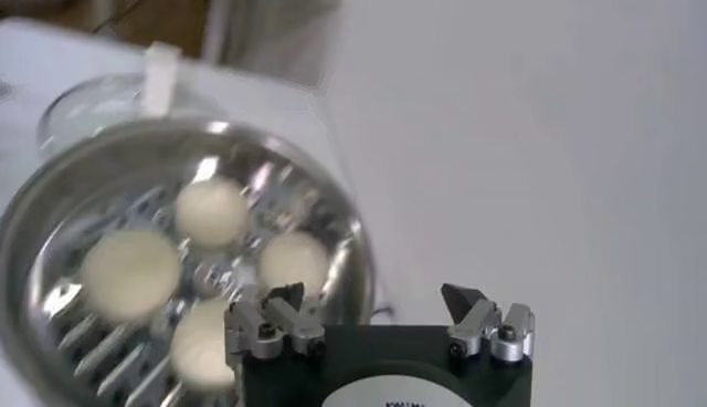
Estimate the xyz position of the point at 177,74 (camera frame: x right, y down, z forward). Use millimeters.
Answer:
(-333, -245, 672)

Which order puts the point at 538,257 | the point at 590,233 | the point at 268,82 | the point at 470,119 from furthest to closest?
the point at 268,82, the point at 470,119, the point at 538,257, the point at 590,233

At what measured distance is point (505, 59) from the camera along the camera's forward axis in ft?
1.606

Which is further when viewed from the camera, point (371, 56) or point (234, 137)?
point (371, 56)

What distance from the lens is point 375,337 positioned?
6.21 inches

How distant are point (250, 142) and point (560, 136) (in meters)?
0.356

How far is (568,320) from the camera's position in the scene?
402 millimetres

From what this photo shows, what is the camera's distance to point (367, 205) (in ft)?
2.272

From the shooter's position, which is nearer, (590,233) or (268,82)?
(590,233)

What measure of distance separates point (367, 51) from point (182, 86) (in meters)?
0.401

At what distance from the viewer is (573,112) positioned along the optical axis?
403 mm

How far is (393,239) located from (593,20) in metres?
0.425

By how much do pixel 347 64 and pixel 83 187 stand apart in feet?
2.287

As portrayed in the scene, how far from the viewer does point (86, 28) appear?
1355 mm

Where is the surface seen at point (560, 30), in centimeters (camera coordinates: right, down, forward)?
(23.4, -20.4, 41.9)

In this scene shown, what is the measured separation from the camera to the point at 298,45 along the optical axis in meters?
1.169

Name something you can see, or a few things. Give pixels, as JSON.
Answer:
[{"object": "baozi", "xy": [212, 214]}, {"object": "steamer", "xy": [345, 235]}]

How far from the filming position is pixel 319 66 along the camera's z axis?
1.019 metres
